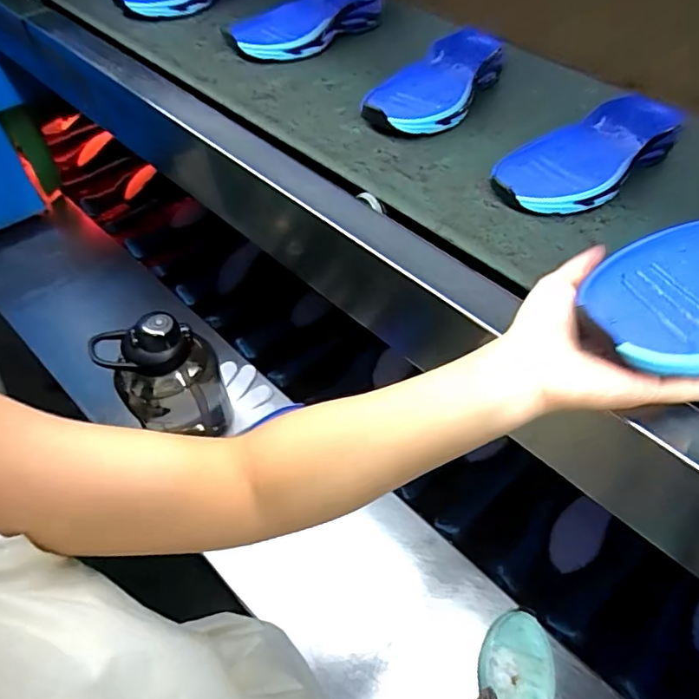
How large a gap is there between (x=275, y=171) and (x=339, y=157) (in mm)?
72

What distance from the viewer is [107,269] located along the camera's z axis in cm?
107.1

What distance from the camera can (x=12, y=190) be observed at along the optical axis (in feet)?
3.650

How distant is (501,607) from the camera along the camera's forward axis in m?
0.632

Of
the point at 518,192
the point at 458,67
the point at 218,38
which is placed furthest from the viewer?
the point at 218,38

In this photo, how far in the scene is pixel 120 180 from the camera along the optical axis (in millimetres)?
1243

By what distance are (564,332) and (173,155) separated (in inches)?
20.23

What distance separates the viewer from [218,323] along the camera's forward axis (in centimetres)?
99.5

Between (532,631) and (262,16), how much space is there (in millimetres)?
802

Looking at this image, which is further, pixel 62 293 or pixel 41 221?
pixel 41 221

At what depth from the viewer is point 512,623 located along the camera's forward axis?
1.963 ft

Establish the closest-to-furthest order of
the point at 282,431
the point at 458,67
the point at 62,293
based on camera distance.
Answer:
the point at 282,431 → the point at 458,67 → the point at 62,293

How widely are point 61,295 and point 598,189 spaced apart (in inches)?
37.14

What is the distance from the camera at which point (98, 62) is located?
0.627 metres

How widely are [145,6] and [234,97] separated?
0.792 ft

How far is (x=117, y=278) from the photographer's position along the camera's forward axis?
3.456ft

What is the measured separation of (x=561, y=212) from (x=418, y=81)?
0.229 metres

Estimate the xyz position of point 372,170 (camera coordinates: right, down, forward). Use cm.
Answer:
(2.3, -16.5, 49.3)

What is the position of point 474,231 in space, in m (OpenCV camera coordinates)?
(0.105, -0.097, 0.435)

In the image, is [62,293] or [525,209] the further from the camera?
[62,293]

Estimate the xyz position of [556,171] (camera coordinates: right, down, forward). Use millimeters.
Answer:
(186, -159, 467)

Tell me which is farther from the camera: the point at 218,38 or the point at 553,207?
the point at 218,38

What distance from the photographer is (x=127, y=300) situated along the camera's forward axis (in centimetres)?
103.0
